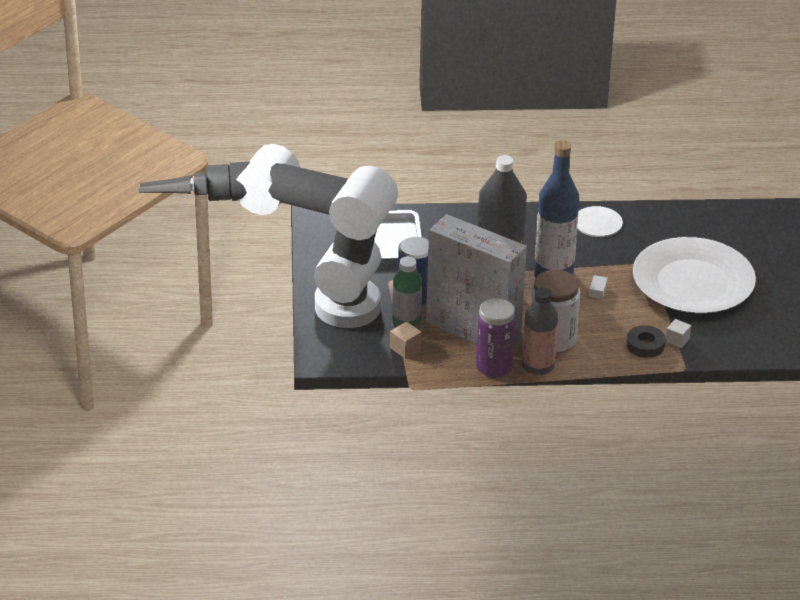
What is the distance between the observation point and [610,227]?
468.9cm

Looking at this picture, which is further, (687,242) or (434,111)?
(434,111)

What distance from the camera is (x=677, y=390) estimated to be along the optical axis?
532.0 cm

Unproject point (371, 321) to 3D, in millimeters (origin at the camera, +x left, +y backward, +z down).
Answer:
(53, -4448, 40)

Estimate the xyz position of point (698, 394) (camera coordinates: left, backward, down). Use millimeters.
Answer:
(-662, -5311, 210)

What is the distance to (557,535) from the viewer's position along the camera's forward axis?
4.954 metres

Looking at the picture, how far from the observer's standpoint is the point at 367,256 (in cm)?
437.3

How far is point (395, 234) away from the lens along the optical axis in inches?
183.52

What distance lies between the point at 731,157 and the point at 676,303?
5.285ft

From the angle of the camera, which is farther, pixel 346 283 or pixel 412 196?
pixel 412 196

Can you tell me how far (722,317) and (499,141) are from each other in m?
1.682

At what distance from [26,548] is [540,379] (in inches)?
48.08

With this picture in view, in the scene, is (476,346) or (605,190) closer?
(476,346)

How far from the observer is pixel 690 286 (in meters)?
4.546

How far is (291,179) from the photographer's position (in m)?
4.417

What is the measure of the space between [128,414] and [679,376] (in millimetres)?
1405

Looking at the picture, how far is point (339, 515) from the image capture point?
16.370ft
